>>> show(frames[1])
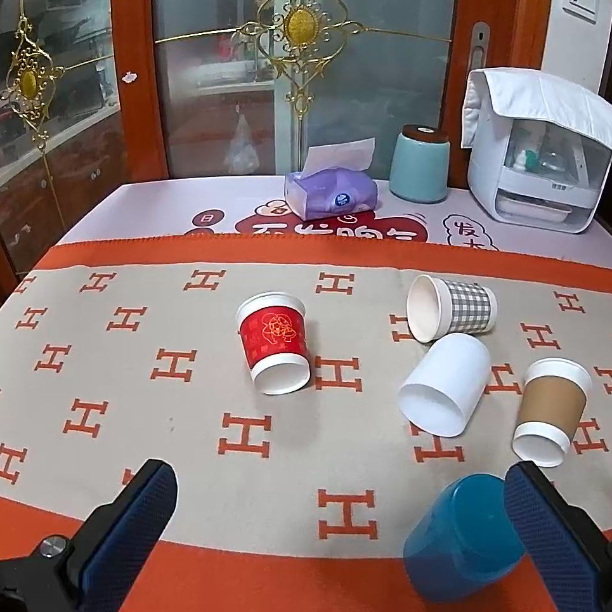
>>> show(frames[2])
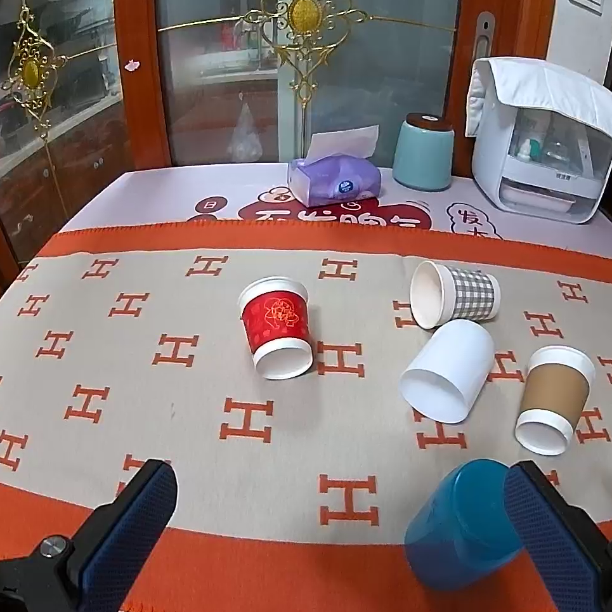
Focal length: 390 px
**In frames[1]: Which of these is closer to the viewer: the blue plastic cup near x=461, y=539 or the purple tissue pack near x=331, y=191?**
The blue plastic cup

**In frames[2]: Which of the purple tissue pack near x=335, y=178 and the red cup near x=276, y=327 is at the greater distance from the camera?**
The purple tissue pack

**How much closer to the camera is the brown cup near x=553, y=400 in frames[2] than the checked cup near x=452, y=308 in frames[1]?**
90 millimeters

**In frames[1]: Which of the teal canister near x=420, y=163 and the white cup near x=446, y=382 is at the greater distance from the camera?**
The teal canister

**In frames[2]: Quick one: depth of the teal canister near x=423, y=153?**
630 millimeters

